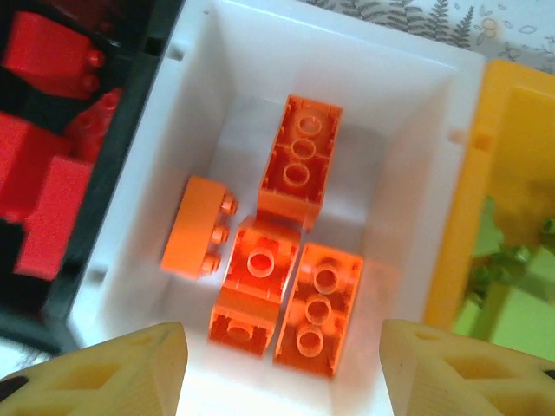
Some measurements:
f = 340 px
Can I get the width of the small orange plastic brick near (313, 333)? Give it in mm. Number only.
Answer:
31
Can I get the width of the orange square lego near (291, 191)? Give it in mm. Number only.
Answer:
31
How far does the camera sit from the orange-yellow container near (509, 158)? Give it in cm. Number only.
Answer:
18.1
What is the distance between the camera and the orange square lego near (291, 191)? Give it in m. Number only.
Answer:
0.169
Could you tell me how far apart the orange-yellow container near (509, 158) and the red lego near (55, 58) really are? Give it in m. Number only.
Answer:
0.253
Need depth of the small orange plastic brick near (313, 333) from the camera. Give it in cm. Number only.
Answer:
17.2
